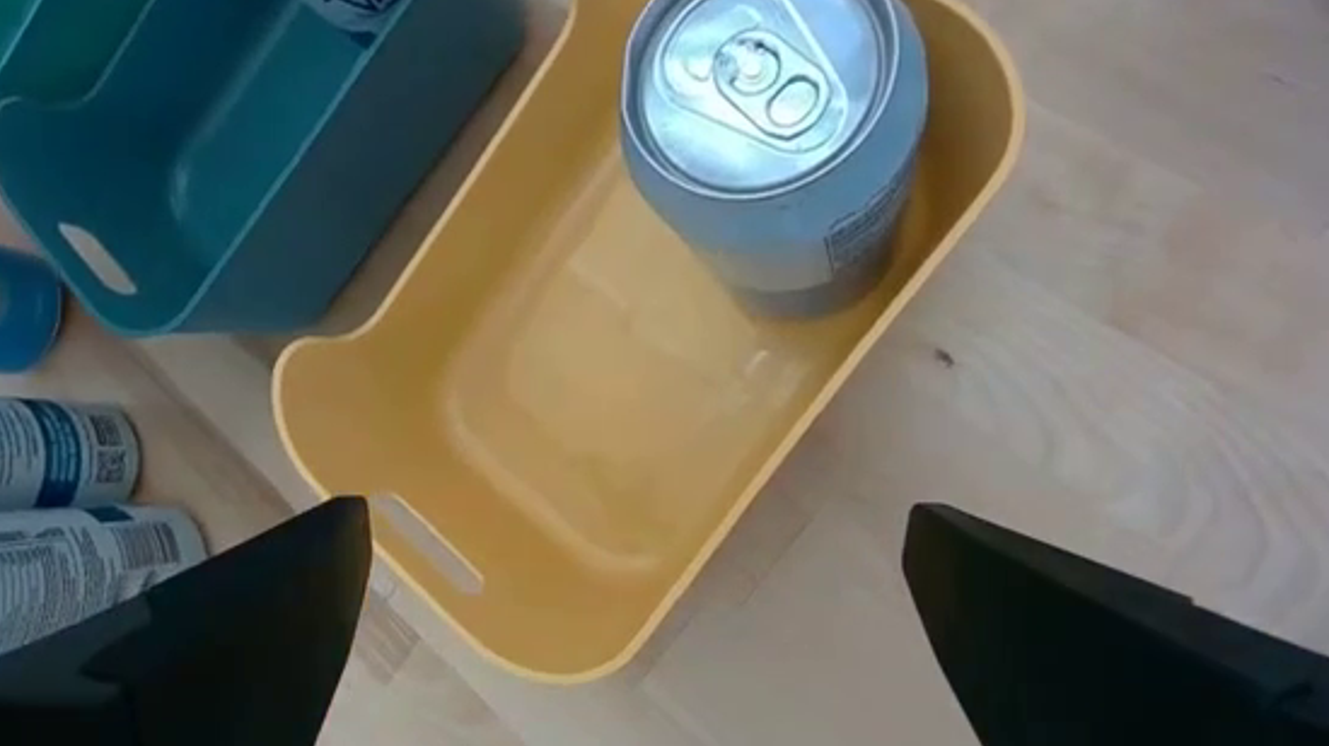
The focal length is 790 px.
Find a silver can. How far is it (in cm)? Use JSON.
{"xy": [774, 73], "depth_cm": 15.4}
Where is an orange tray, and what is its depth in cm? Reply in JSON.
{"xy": [559, 409], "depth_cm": 29.4}
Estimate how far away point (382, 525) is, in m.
0.237
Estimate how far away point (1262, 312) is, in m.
0.223
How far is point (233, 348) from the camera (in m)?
0.358
